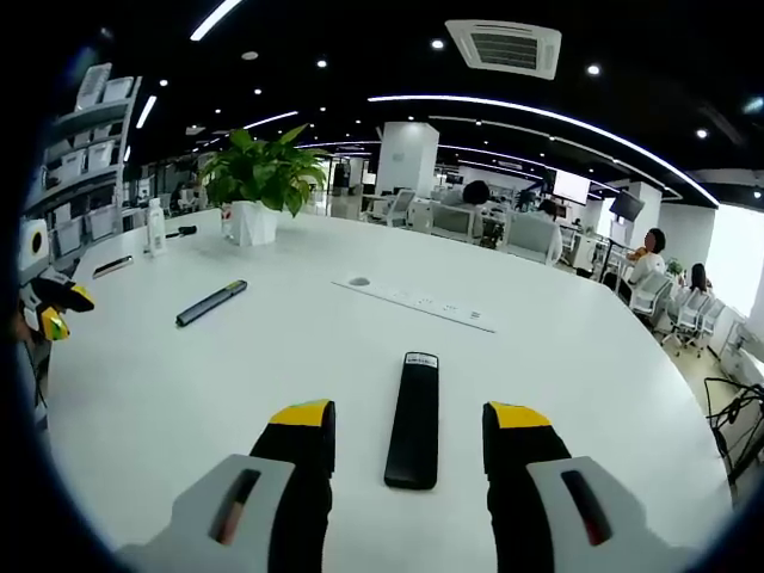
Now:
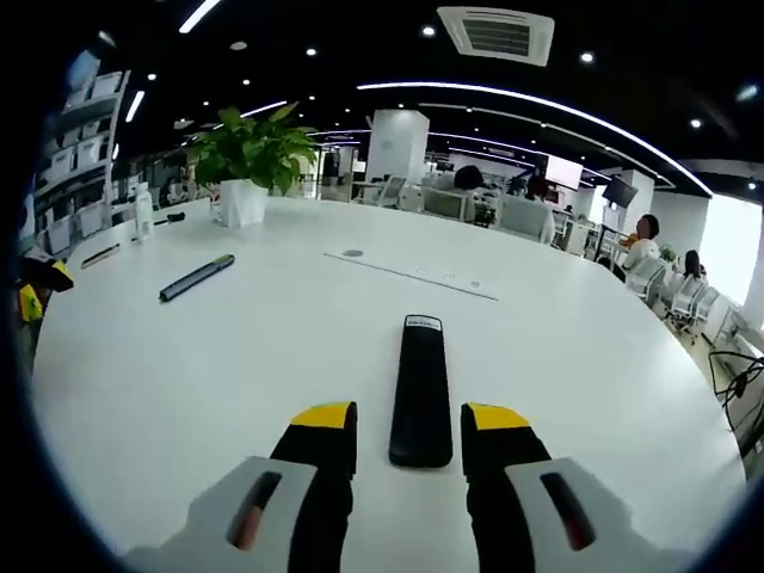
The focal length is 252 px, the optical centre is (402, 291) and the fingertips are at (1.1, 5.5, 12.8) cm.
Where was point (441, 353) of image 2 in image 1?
[435, 390]
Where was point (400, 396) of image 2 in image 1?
[397, 429]
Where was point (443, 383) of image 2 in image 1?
[434, 419]
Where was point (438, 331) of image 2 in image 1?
[435, 368]
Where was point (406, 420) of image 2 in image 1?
[401, 447]
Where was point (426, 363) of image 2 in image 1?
[422, 398]
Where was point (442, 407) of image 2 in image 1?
[432, 438]
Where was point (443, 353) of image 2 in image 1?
[437, 391]
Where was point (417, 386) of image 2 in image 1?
[413, 416]
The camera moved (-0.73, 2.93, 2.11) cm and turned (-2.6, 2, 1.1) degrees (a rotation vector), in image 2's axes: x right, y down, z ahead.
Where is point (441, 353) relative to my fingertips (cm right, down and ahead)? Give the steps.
Match in image 1: (435, 390)
Lens distortion: too large to triangulate
Depth by eye ≈ 20.1 cm
Right of the camera ≈ 3.2 cm
Down from the camera ≈ 5.1 cm
From the fingertips = (right, down, depth) − fingertips = (3.2, 5.1, 20.1) − (1.1, 5.5, 12.8) = (2.1, -0.4, 7.3) cm
Would the fingertips close on that exact spot? no
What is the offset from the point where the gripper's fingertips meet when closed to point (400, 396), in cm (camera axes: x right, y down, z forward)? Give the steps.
Match in image 1: (397, 429)
Lens distortion: too large to triangulate
Depth by eye ≈ 15.9 cm
Right of the camera ≈ -0.1 cm
Down from the camera ≈ 7.1 cm
From the fingertips = (right, down, depth) − fingertips = (-0.1, 7.1, 15.9) − (1.1, 5.5, 12.8) = (-1.2, 1.6, 3.1) cm
Would the fingertips close on that exact spot? no
